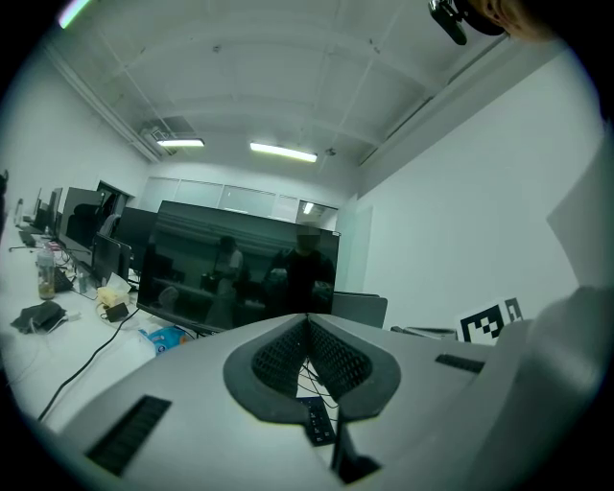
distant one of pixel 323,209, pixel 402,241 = pixel 323,209
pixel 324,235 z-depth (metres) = 0.50
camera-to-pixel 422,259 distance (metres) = 1.49
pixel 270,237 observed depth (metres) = 0.46
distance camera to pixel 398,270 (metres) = 1.84
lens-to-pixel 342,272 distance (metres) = 3.20
